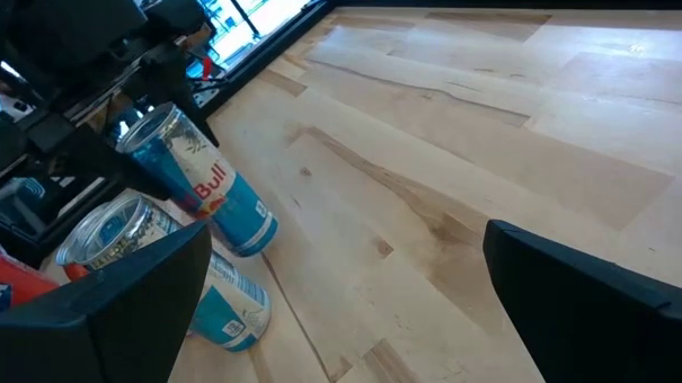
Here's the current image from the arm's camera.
[request] Is the red can seen at (1, 283) or the silver-and-blue drink can seen at (165, 142) nearer my end effector? Reply in plain English.
[reply] Of the two candidates, the red can seen at (1, 283) and the silver-and-blue drink can seen at (165, 142), the one nearest the TCP is the silver-and-blue drink can.
